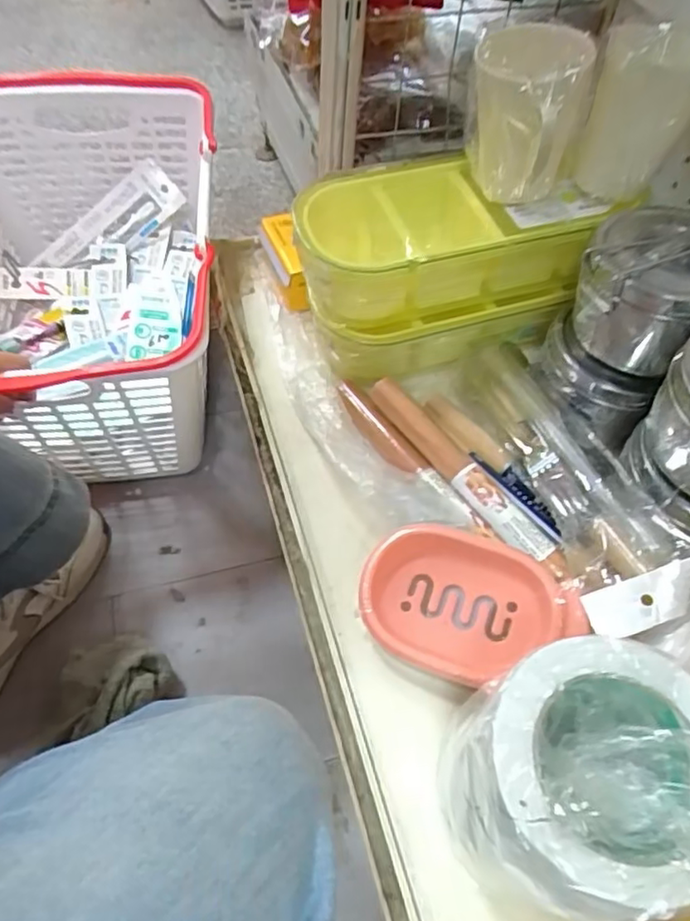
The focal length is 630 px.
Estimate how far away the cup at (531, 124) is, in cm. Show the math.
Endpoints: (537, 22), (514, 205)
Actual size ≈ 13.8 cm
Size in pixels = √((537 - 514)² + (205 - 22)²) = 184 px
Distance = focal length × actual size / size in pixels = 630 × 13.8 / 184 = 47.2 cm
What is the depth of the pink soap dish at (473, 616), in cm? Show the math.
Endpoints: (387, 538), (588, 634)
Actual size ≈ 16.3 cm
Size in pixels = √((588 - 387)² + (634 - 538)²) = 223 px
Distance = focal length × actual size / size in pixels = 630 × 16.3 / 223 = 46.0 cm
